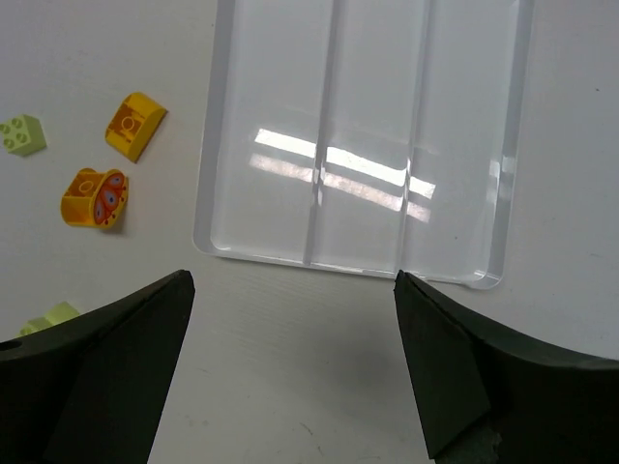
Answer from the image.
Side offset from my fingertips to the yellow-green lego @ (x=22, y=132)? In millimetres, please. Just about 290 millimetres left.
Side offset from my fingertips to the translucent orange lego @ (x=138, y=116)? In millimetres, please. Just about 163 millimetres left.
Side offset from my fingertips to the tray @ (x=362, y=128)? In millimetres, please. Just about 53 millimetres right.
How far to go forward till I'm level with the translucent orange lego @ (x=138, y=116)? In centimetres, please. It's 24.2 centimetres.
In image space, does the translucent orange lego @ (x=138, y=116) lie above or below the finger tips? In the photo, the translucent orange lego @ (x=138, y=116) is above the finger tips.
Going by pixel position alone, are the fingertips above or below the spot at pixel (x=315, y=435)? The fingertips appear above the spot at pixel (x=315, y=435) in the photo.
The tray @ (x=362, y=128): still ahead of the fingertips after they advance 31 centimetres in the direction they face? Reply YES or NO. NO.
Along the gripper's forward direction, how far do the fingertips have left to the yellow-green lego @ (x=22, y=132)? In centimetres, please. Roughly 24.3 centimetres.
